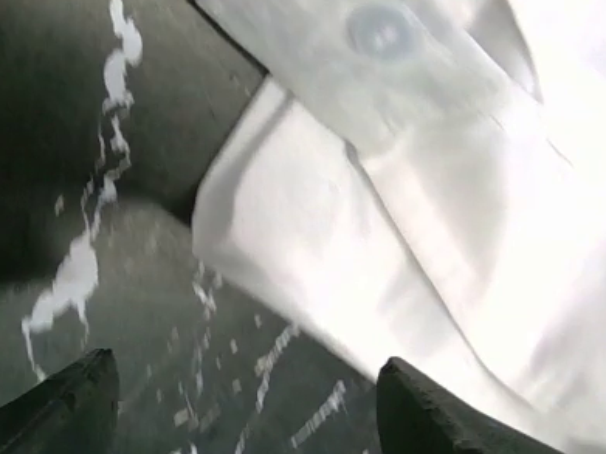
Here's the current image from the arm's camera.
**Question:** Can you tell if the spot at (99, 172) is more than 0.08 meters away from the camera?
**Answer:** yes

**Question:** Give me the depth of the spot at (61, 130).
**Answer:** 0.151 meters

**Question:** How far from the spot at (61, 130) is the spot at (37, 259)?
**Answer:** 0.032 meters

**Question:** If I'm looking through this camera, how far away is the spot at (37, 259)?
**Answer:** 0.160 meters

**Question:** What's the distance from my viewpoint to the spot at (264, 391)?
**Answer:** 0.207 meters

